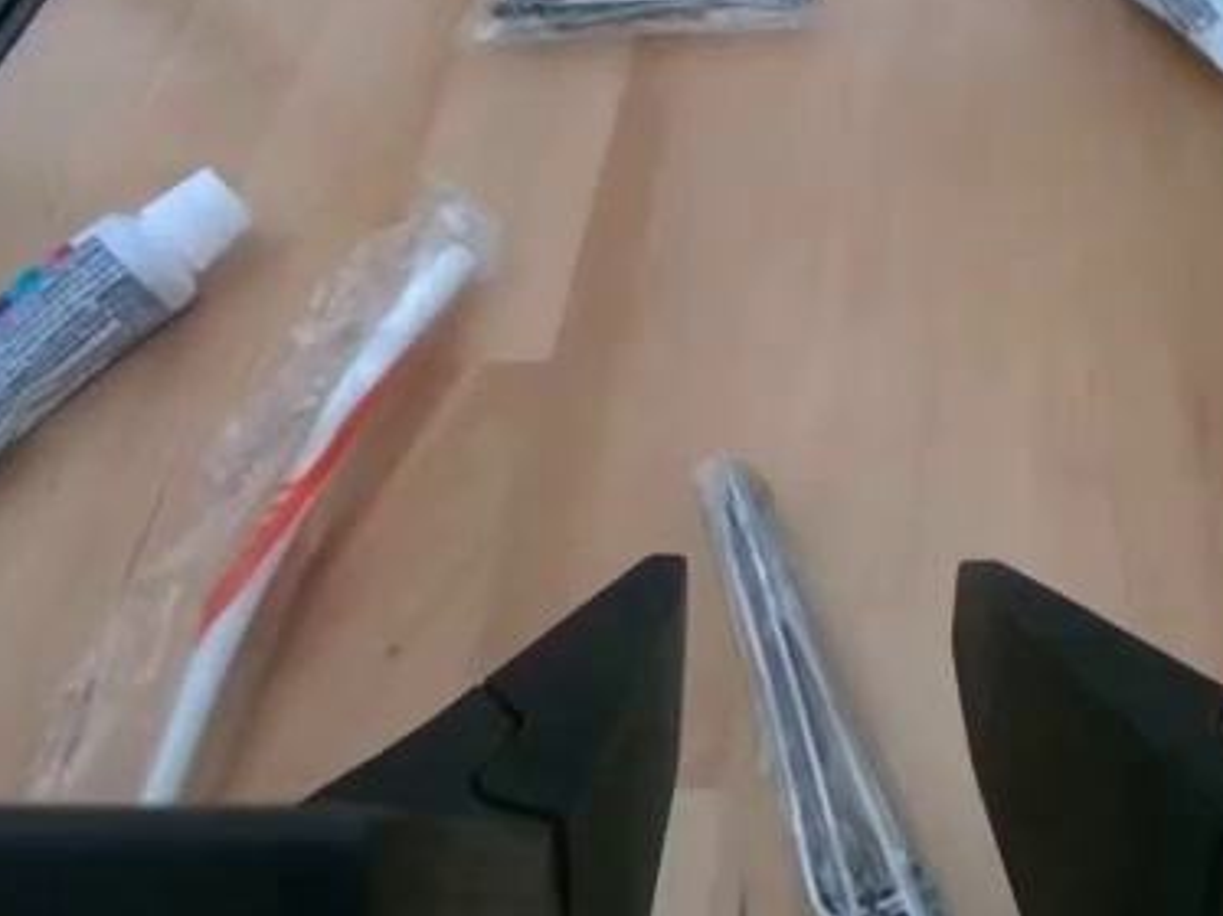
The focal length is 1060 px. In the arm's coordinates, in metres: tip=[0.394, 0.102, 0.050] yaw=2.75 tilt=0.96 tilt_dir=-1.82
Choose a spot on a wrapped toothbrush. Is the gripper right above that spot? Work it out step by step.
Wrapped toothbrush: pixel (295, 521)
Going straight down, the gripper lands at: (886, 763)
Error right in the image ≈ -0.102 m
Error up in the image ≈ 0.045 m
Image right, in the arm's axes = (cos(yaw), sin(yaw)) = (cos(2.75), sin(2.75)) = (-0.924, 0.382)
Image up, in the arm's axes = (-sin(yaw), cos(yaw)) = (-0.382, -0.924)
Move = error right × image right + error up × image up = -0.102 × (-0.924, 0.382) + 0.045 × (-0.382, -0.924) = (0.077, -0.081) m
New position = tip + move = (0.394, 0.102) + (0.077, -0.081) = (0.471, 0.021) m
Length of the move = √(0.077² + (-0.081)²) = 0.112 m
Lined up (within 0.02 m)? 0.112 ≥ 0.02, so no
